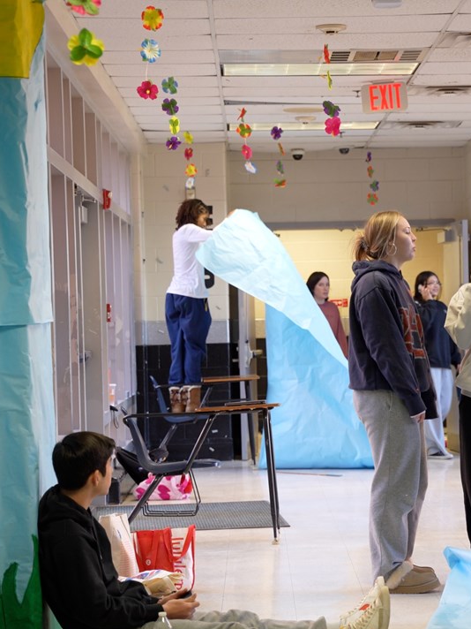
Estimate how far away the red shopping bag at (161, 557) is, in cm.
497.3
